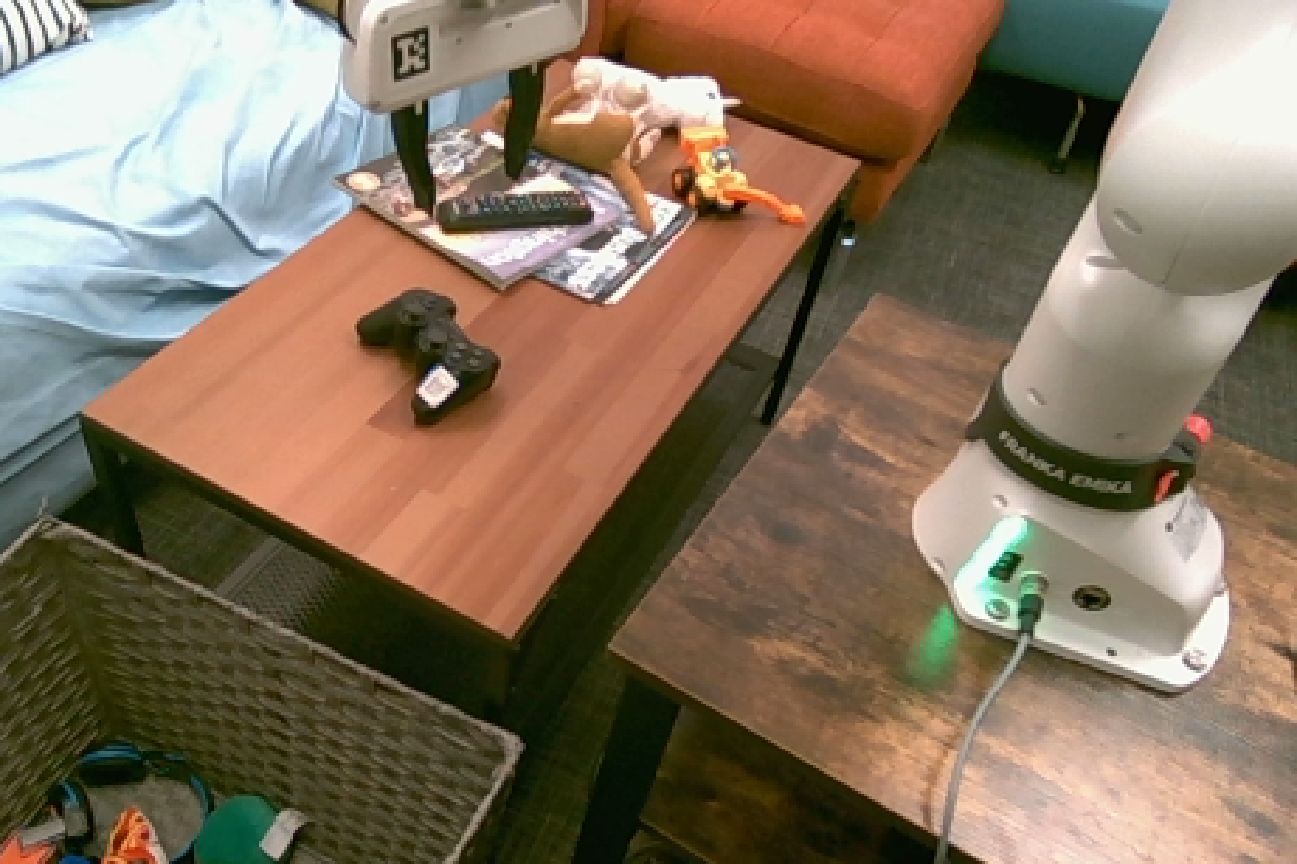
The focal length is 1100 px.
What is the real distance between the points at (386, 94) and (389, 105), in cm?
0.9
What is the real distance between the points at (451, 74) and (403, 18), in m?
0.061
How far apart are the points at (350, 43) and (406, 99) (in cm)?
5.3
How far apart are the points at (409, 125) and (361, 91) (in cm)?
5.5
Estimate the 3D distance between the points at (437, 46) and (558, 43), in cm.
11.4
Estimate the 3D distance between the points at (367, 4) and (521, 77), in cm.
15.2
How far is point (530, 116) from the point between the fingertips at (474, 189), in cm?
7.1
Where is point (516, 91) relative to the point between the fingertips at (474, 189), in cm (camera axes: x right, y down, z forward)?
3.3, -6.5, -3.5
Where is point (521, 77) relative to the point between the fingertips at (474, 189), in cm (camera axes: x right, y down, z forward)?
3.8, -7.1, -4.8
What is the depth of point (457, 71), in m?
0.778
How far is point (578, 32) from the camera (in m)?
0.830
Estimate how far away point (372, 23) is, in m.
0.714
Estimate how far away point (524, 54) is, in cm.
80.9
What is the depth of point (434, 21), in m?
0.745
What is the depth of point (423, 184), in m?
0.831
